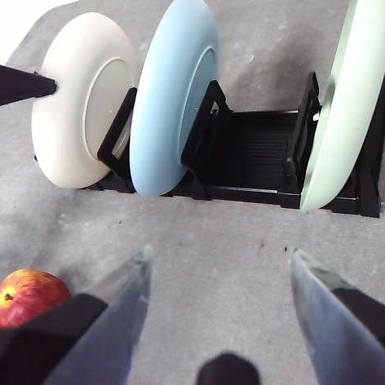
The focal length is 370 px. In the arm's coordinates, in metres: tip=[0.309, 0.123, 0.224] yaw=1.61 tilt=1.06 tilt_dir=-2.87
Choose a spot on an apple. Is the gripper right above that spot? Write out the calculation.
Apple: pixel (26, 296)
Spot straight below the gripper: (318, 372)
Gap right in the image ≈ -0.276 m
Gap up in the image ≈ 0.077 m
Image right, in the arm's axes = (cos(yaw), sin(yaw)) = (cos(1.61), sin(1.61)) = (-0.039, 0.999)
Image up, in the arm's axes = (-sin(yaw), cos(yaw)) = (-0.999, -0.039)
Move = gap right * image right + gap up * image up = -0.276 * (-0.039, 0.999) + 0.077 * (-0.999, -0.039) = (-0.066, -0.279) m
New position = tip + move = (0.309, 0.123) + (-0.066, -0.279) = (0.243, -0.156) m
Length of the move = sqrt((-0.066)^2 + (-0.279)^2) = 0.287 m
Lined up (within 0.02 m)? 0.287 >= 0.02, so no
